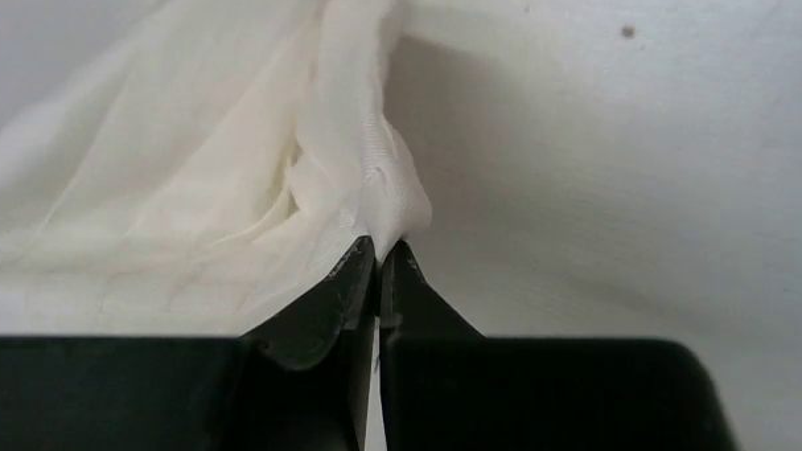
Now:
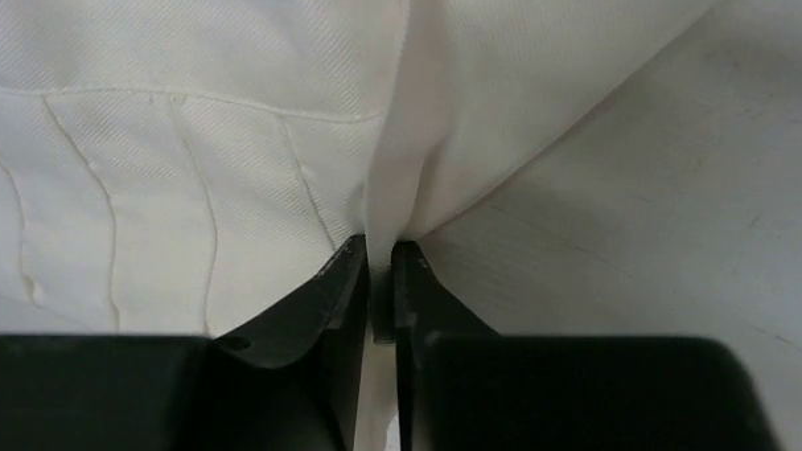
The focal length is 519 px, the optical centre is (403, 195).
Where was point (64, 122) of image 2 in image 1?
hidden
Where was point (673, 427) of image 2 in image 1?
on the gripper
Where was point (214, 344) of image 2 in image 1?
on the gripper
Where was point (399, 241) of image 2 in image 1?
on the gripper
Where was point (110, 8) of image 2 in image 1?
hidden
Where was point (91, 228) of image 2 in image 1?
hidden
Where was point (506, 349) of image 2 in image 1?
on the gripper
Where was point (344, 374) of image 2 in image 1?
on the gripper
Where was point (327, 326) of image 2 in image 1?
on the gripper
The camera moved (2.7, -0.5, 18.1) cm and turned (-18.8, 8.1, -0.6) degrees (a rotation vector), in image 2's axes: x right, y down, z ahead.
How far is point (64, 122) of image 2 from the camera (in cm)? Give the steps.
Same point in image 1: hidden, so can't triangulate
Depth ≈ 16.8 cm
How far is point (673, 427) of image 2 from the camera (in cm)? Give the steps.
Same point in image 1: it moves with the camera, so can't triangulate
Depth ≈ 3.1 cm
